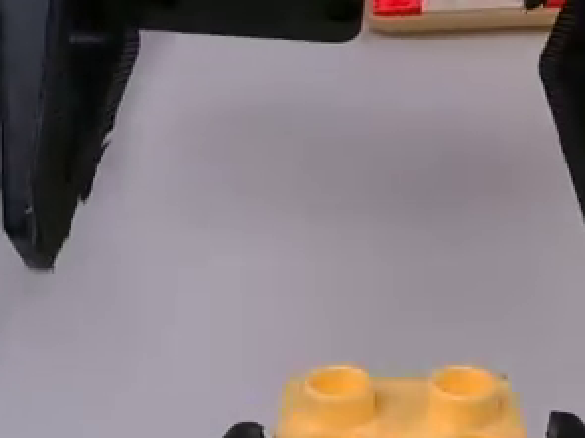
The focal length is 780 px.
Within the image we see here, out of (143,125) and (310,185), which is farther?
(143,125)

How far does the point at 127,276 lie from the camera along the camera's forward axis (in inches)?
15.03

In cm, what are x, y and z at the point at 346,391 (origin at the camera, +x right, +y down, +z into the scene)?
(0.7, 2.1, 9.8)

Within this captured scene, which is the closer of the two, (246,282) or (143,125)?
(246,282)

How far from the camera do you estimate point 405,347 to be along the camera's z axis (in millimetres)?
318

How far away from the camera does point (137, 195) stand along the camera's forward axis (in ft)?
1.38

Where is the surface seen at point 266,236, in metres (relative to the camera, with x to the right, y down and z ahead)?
(-0.011, 0.008, 0.380)

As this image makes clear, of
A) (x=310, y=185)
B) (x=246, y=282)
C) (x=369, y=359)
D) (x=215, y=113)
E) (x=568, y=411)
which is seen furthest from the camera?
(x=215, y=113)

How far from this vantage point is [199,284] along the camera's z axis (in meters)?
0.37

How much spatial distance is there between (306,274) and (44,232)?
0.799 ft

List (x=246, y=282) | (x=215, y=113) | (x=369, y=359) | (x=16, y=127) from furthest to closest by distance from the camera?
(x=215, y=113) > (x=246, y=282) > (x=369, y=359) > (x=16, y=127)

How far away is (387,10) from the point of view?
0.46m

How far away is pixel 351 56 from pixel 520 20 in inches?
4.07

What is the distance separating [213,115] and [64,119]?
33.1 cm

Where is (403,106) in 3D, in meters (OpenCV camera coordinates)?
(0.062, -0.063, 0.426)

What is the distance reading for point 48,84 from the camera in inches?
4.58

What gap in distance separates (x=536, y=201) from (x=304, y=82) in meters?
0.17

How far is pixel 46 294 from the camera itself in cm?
38.5

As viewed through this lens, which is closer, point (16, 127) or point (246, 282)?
point (16, 127)

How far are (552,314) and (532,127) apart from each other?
11.9 centimetres

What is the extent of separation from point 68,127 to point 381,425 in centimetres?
7.0

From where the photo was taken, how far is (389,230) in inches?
14.33

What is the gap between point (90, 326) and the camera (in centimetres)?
36.6
